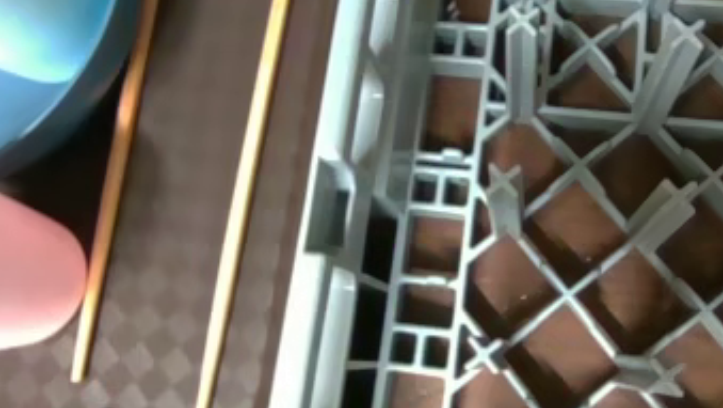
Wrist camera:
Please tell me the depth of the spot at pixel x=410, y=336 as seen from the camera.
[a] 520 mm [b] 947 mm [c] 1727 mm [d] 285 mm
d
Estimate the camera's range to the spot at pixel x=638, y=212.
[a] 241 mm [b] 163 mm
a
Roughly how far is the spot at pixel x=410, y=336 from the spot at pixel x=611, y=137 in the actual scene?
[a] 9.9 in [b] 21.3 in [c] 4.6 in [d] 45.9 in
c
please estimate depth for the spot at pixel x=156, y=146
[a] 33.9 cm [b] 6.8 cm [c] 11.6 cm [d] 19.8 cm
a
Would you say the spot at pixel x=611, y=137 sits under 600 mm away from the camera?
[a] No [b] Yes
b
